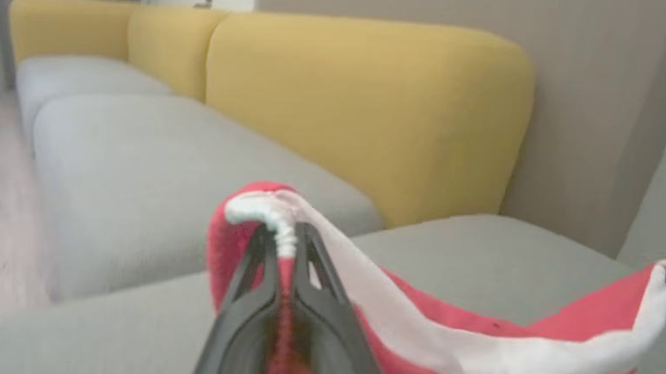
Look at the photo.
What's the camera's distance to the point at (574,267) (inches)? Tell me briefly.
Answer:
About 24.9 inches from the camera.
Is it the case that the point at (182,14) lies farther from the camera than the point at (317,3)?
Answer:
Yes.
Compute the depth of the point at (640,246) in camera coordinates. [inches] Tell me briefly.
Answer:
Its depth is about 42.2 inches.
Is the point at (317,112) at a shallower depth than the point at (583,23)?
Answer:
No.
